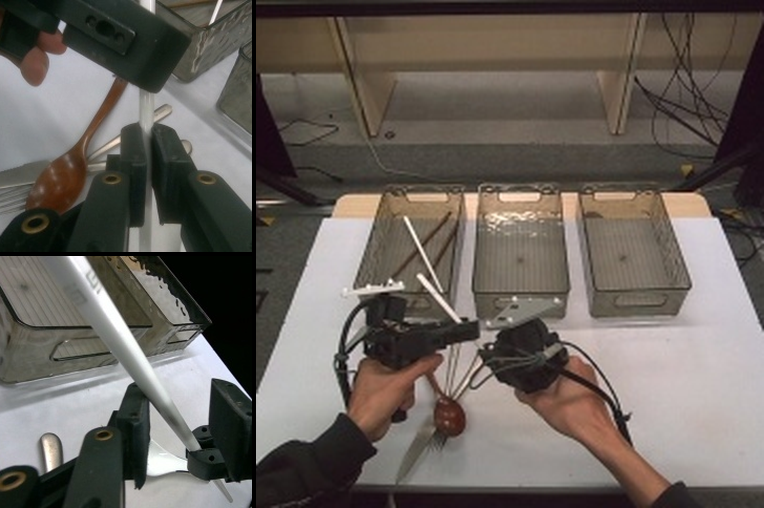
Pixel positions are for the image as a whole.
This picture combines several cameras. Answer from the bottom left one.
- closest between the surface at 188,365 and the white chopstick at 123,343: The white chopstick at 123,343
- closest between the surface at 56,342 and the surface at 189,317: The surface at 56,342
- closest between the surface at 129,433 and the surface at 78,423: The surface at 129,433
